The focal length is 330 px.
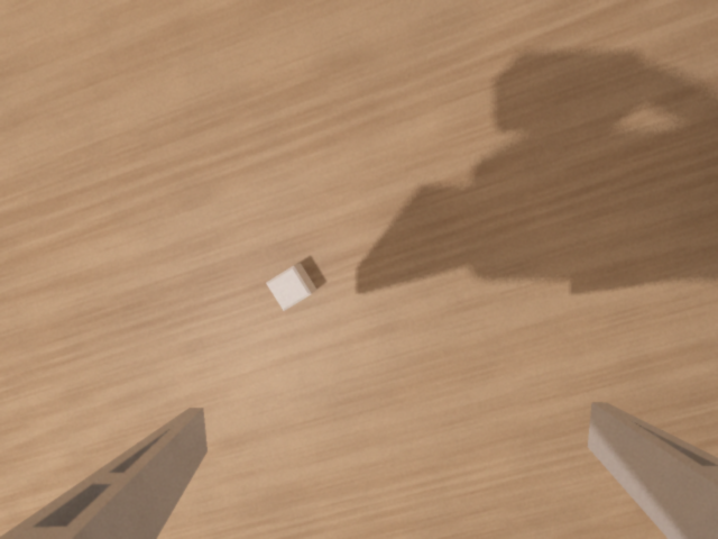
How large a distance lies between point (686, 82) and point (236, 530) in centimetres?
37.4

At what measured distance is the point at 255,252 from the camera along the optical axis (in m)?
0.20

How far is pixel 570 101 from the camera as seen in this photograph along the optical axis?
0.18m

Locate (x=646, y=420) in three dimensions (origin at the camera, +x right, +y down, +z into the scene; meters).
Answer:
(0.170, 0.089, 0.196)

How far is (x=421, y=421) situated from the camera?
0.668 ft

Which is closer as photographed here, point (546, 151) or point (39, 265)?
point (546, 151)

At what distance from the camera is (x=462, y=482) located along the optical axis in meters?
0.21

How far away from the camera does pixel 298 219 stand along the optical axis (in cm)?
19.5

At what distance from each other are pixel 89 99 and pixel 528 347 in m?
0.30

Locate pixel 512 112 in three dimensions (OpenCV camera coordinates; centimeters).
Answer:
(8.4, -8.6, 18.3)

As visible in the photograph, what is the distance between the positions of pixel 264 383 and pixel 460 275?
0.14 m

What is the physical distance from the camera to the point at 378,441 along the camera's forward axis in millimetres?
206

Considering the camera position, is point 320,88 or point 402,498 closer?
point 320,88

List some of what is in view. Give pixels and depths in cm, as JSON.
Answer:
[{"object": "block", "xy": [291, 286], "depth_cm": 18.1}]

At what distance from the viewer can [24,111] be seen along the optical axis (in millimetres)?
198

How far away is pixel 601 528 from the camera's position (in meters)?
0.20

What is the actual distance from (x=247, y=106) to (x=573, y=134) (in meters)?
0.18
